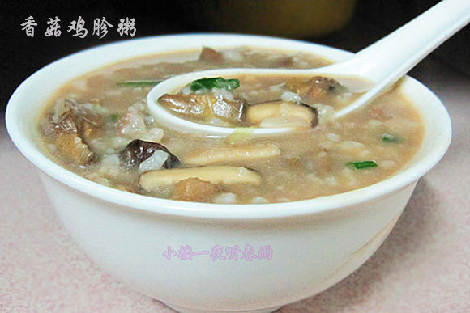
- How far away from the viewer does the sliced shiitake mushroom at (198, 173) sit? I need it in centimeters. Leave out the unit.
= 26.0
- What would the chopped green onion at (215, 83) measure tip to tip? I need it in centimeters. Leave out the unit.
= 1.6
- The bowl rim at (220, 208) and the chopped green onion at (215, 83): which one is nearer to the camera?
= bowl rim
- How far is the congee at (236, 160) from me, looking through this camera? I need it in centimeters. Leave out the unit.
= 27.2
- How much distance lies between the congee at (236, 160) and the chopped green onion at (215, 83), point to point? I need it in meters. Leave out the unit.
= 0.041
